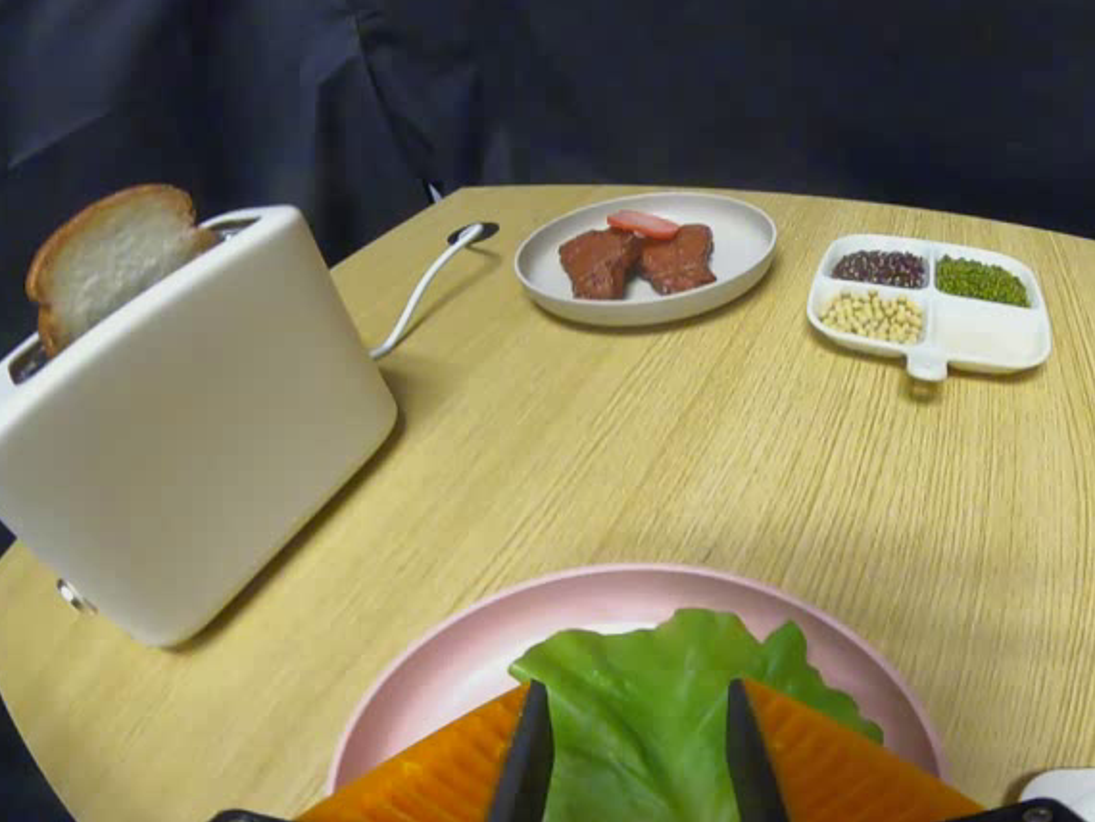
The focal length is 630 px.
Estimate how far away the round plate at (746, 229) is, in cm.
48.4
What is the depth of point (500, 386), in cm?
38.4
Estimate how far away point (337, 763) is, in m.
0.168
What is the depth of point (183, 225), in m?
0.215
